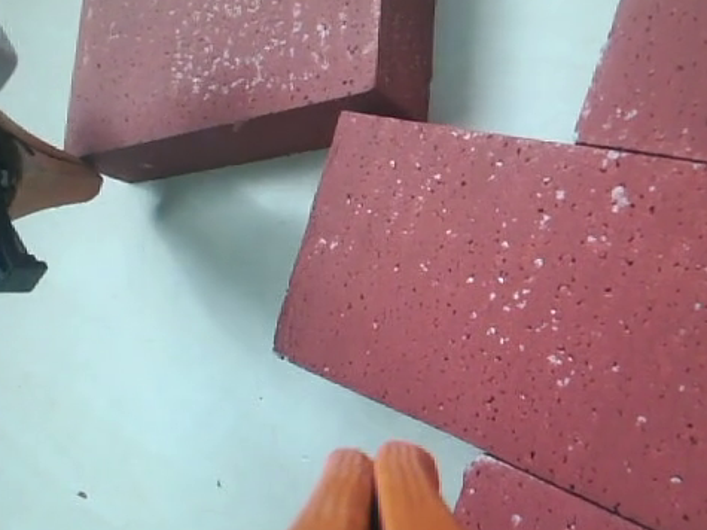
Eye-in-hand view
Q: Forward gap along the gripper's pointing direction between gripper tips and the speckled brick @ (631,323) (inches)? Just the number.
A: 5
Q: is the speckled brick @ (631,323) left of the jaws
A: No
